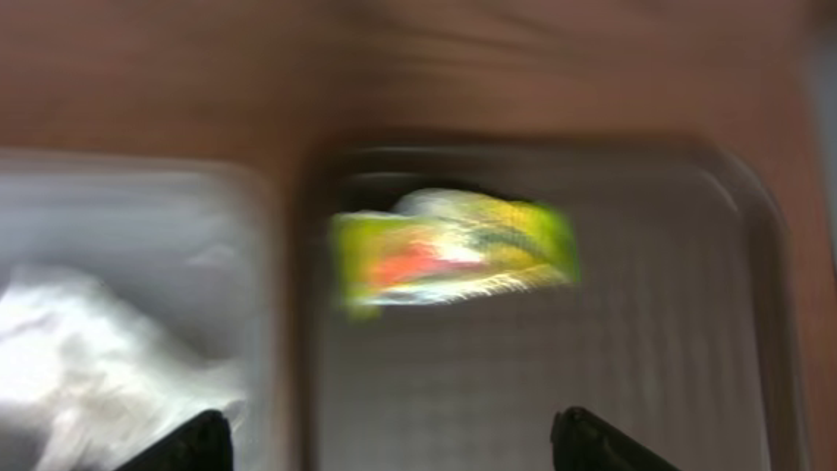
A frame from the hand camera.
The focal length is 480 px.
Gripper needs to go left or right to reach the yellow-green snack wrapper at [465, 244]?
right

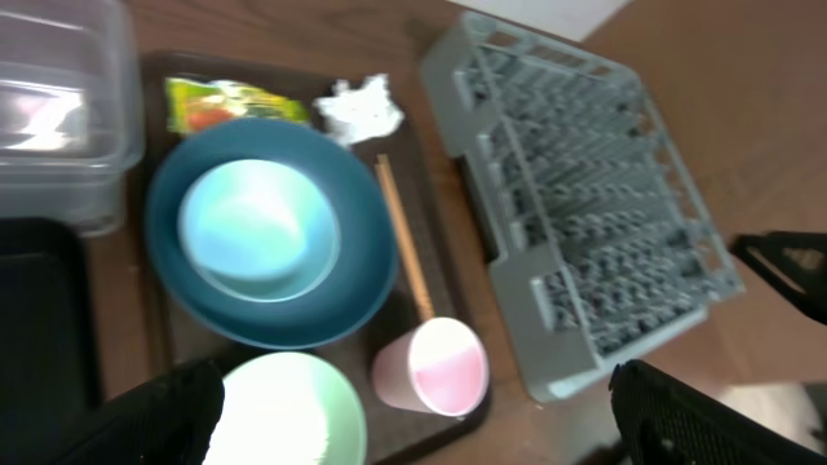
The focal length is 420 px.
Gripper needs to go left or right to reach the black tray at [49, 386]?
left

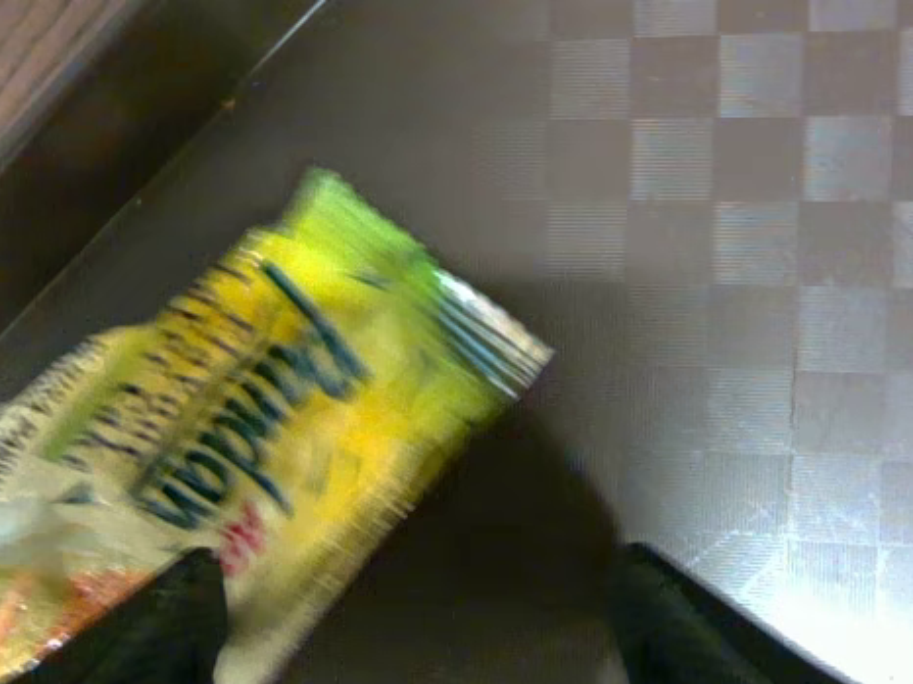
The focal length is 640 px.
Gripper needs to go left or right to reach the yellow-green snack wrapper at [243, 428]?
left

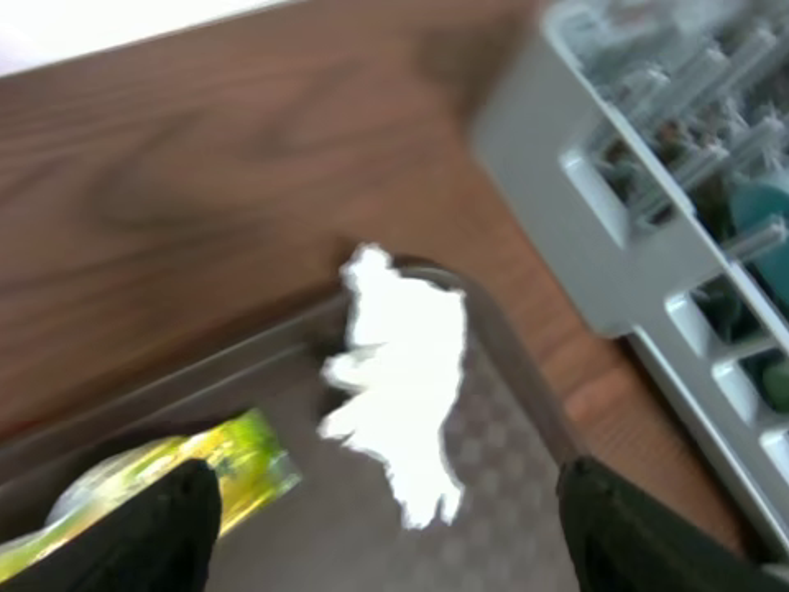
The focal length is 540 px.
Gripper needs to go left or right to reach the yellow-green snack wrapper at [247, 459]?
left

